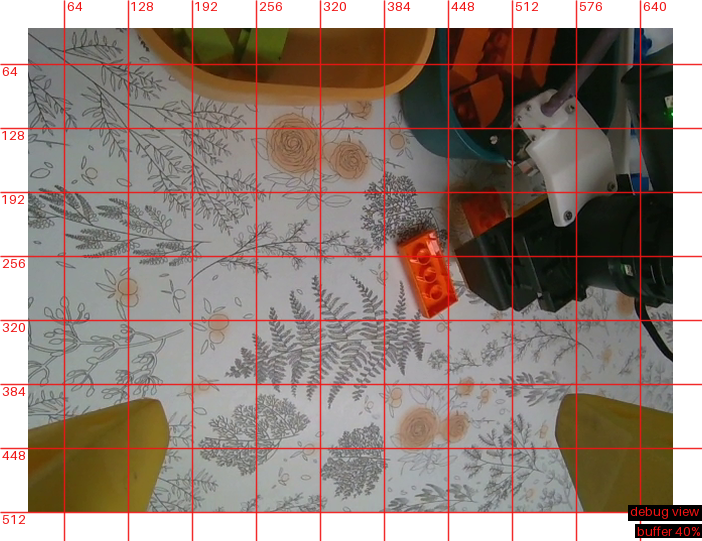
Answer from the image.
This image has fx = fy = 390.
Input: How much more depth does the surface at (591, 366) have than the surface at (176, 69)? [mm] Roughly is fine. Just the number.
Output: 251
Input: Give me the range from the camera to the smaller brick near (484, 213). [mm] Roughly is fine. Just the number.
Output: 326
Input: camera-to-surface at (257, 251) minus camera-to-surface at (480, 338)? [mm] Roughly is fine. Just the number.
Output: -91
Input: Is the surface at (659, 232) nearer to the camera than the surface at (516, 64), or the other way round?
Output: surface at (659, 232)
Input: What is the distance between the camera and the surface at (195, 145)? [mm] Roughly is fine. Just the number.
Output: 241
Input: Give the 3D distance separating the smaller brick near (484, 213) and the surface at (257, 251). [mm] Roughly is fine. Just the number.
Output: 187
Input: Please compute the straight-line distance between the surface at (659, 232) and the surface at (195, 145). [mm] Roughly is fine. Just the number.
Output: 260
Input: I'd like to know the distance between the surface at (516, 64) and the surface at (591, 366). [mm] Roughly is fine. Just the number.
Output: 324
